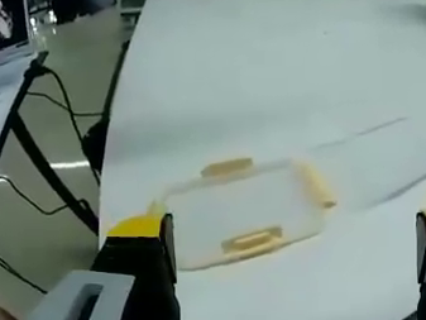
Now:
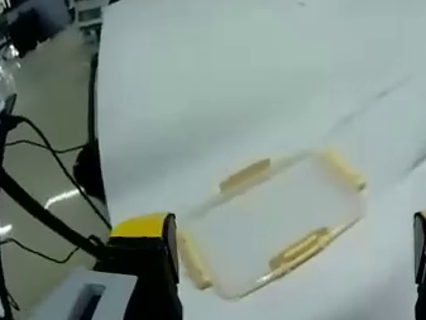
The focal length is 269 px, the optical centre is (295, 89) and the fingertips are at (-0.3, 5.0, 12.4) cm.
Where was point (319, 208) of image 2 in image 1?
[283, 213]
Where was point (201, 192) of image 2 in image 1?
[185, 174]
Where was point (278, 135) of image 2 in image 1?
[267, 142]
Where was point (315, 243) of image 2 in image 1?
[267, 241]
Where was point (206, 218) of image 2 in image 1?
[184, 195]
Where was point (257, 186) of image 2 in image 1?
[236, 181]
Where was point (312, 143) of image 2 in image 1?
[296, 154]
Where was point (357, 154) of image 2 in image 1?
[334, 175]
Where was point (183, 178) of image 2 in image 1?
[174, 160]
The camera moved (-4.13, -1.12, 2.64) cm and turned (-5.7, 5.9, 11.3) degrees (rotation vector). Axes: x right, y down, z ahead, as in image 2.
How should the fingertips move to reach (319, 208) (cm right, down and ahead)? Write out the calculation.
Match in image 1: (283, 213)
Lens distortion: large, but it has little effect on this depth
Corrected for the turn = (283, 213) rotated by (5.7, -5.9, -11.3) degrees = (277, 185)
Parallax in x = 277 - 319 = -42 px
Pixels from centre = 277 - 295 = -18 px
Depth = (focal length * move right - pixels from centre * move ahead) / parallax = (269 * (-4.13) - (-18) * 2.64) / (-42) = (-1110.97 - (-47.52)) / (-42) = -1063.45 / (-42) = 25.3 cm
Right of the camera ~ 2.3 cm
Down from the camera ~ 11.9 cm
Offset = (right, down, depth) - fingertips = (2.3, 11.9, 25.3) - (-0.3, 5.0, 12.4) = (2.6, 6.9, 12.9) cm
Between the fingers? no
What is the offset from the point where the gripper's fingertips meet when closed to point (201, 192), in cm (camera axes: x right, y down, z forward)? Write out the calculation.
Match in image 1: (185, 174)
Lens distortion: large, but it has little effect on this depth
Corrected for the turn = (185, 174) rotated by (5.7, -5.9, -11.3) degrees = (172, 171)
Parallax in x = 172 - 201 = -29 px
Pixels from centre = 172 - 295 = -123 px
Depth = (focal length * move right - pixels from centre * move ahead) / parallax = (269 * (-4.13) - (-123) * 2.64) / (-29) = (-1110.97 - (-324.72)) / (-29) = -786.25 / (-29) = 27.1 cm
Right of the camera ~ -10.5 cm
Down from the camera ~ 11.5 cm
Offset = (right, down, depth) - fingertips = (-10.5, 11.5, 27.1) - (-0.3, 5.0, 12.4) = (-10.2, 6.5, 14.7) cm
Between the fingers? no
